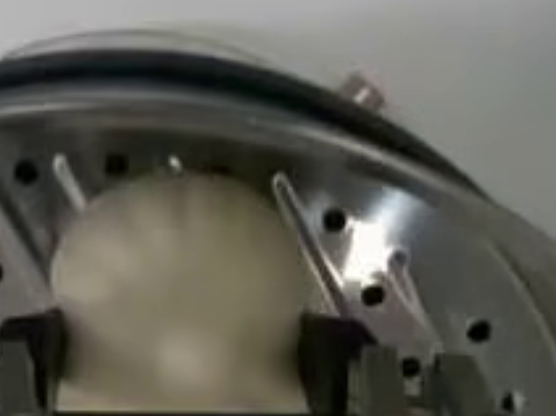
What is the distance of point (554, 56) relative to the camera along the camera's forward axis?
395 millimetres

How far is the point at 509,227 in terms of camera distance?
0.579ft

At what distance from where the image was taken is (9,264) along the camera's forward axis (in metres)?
0.24

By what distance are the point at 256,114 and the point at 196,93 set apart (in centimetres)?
1.9

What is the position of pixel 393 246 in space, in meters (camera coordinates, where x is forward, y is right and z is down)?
(0.254, 0.031, 0.010)

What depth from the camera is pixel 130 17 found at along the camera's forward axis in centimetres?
36.0

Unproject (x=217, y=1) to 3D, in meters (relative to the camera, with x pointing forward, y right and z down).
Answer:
(0.364, -0.026, -0.088)

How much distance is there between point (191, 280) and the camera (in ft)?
0.75

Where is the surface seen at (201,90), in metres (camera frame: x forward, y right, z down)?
(0.194, -0.018, -0.027)

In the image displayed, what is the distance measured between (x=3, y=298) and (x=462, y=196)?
0.446ft

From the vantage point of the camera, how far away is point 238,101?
0.616ft

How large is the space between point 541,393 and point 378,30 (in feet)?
0.56

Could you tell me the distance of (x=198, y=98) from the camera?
7.69 inches

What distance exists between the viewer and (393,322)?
270 millimetres

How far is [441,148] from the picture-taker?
39.7 centimetres
